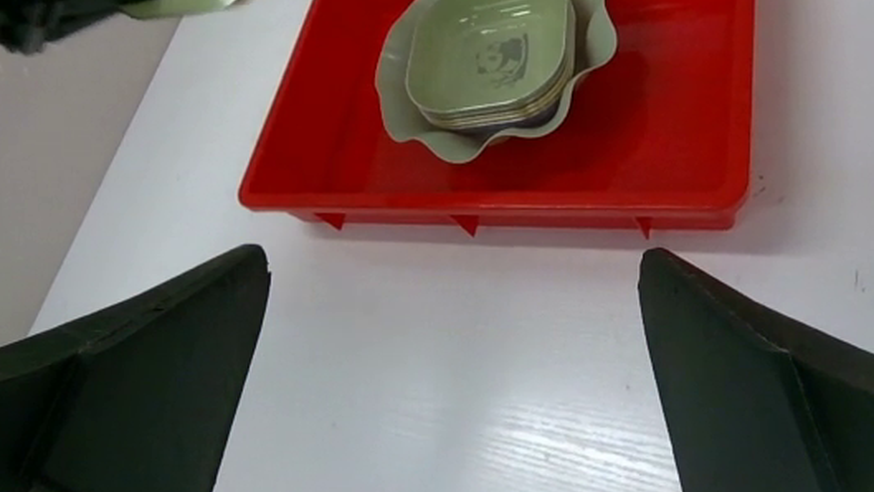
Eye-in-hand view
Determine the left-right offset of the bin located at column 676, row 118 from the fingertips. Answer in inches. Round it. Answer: right 6
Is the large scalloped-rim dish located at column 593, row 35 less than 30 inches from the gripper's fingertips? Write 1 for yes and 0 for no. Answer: 1
